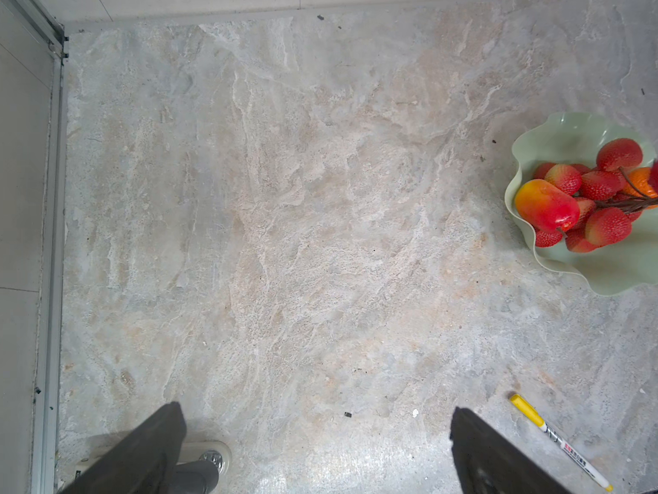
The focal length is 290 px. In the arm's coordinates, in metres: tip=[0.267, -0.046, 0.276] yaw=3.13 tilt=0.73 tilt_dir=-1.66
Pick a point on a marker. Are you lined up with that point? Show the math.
Marker: at (516, 399)
Going straight down, the gripper lands at: (302, 352)
Error right in the picture ≈ 0.268 m
Error up in the picture ≈ -0.054 m
Picture right, in the arm's axes = (cos(yaw), sin(yaw)) = (cos(3.13), sin(3.13)) = (-1.000, 0.012)
Picture up, in the arm's axes = (-sin(yaw), cos(yaw)) = (-0.012, -1.000)
Move = error right × picture right + error up × picture up = 0.268 × (-1.000, 0.012) + (-0.054) × (-0.012, -1.000) = (-0.267, 0.057) m
New position = tip + move = (0.267, -0.046) + (-0.267, 0.057) = (0.000, 0.011) m
Length of the move = √((-0.267)² + 0.057²) = 0.273 m
Lined up (within 0.02 m)? 0.273 ≥ 0.02, so no
